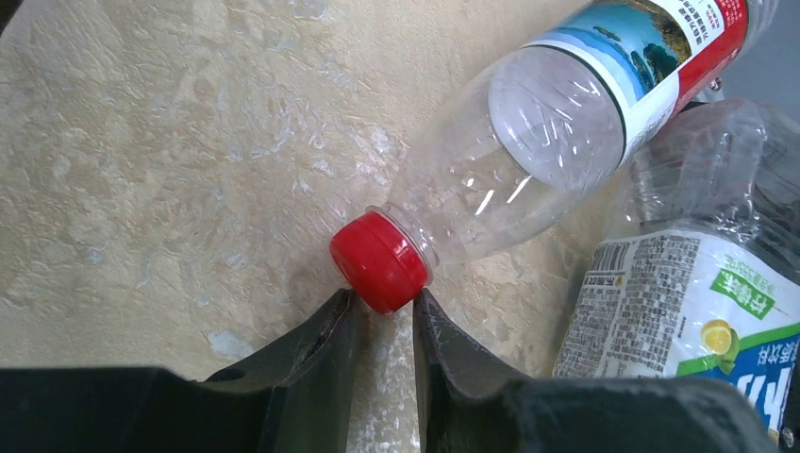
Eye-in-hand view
(1) Splitting the picture with one vertical line so the red label at (715, 57) and the bottle at (528, 141) land on different sides, which side gets the red label at (715, 57): left or right?
Solution: Right
(2) If someone at the camera is told to take the rightmost of the two, which do they pick, the red label at (715, 57) or the bottle at (528, 141)?
Solution: The red label
